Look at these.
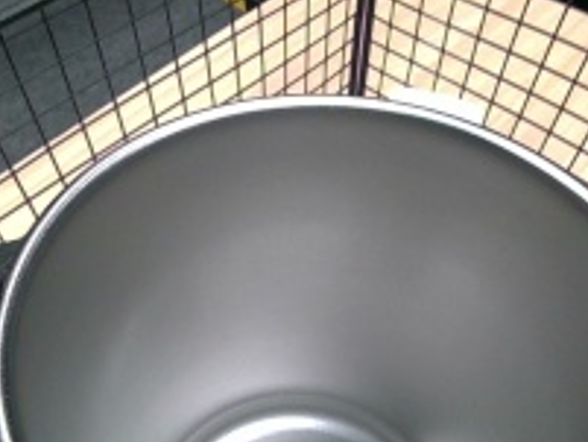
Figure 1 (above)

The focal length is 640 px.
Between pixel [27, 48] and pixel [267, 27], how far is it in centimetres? About 115cm.
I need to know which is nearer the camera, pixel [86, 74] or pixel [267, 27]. Pixel [267, 27].
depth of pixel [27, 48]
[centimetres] About 139cm.
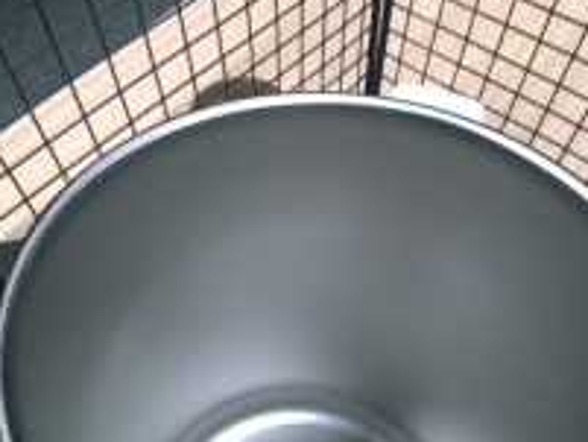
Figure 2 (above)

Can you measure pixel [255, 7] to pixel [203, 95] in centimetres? About 7cm.
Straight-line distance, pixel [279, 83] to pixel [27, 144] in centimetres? About 13cm.
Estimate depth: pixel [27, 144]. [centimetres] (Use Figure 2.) About 31cm.
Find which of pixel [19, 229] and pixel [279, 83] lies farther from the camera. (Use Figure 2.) Pixel [279, 83].
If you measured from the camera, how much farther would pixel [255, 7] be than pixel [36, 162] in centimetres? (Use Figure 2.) About 6cm.
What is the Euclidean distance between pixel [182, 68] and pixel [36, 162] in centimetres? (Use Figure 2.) About 9cm.
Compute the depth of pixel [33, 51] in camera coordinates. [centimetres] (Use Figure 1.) About 139cm.
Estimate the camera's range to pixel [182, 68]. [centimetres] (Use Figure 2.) About 34cm.
